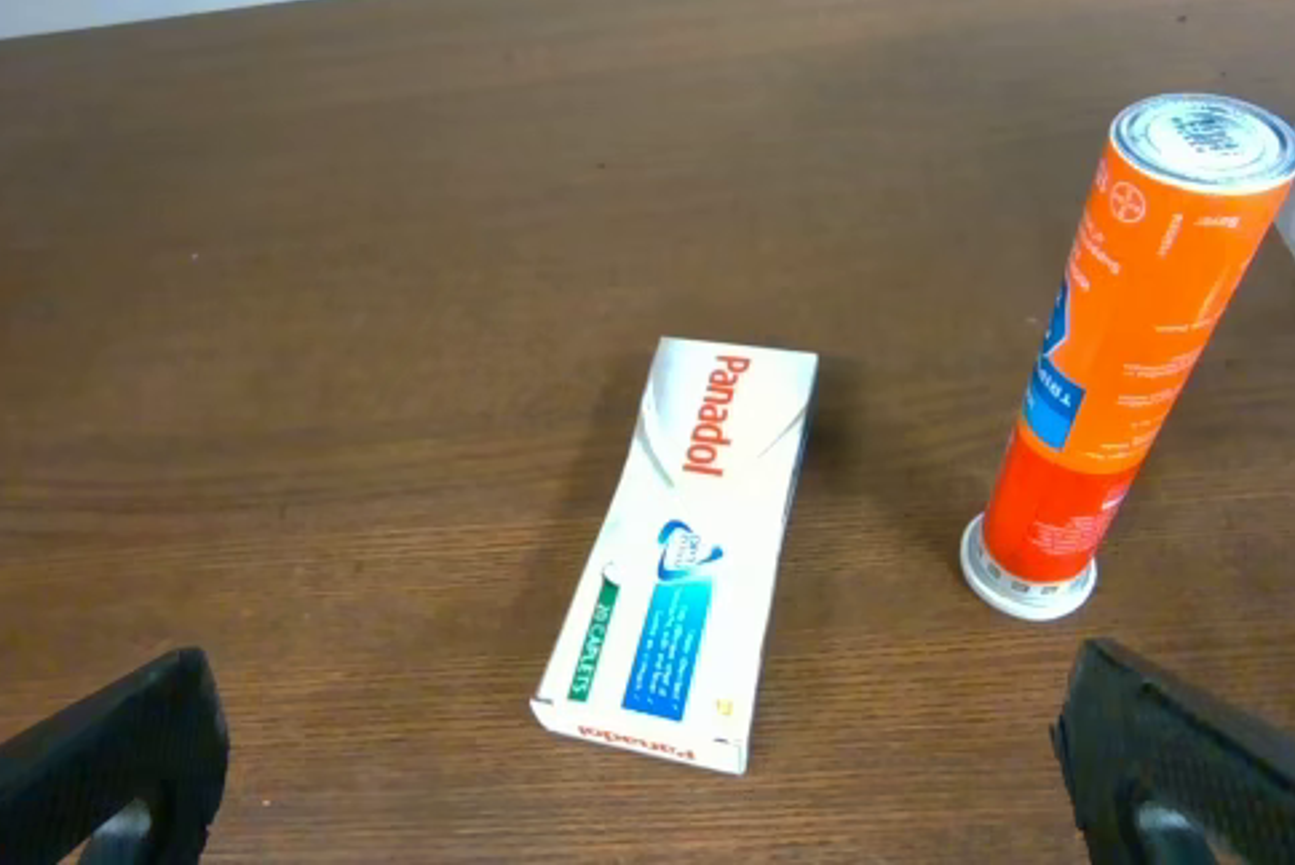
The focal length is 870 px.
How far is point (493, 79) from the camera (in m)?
0.47
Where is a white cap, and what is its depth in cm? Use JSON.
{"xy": [1036, 601], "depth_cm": 22.7}
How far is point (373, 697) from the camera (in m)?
0.24
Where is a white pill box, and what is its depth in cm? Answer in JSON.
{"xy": [651, 678], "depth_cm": 20.3}
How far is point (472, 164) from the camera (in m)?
0.41
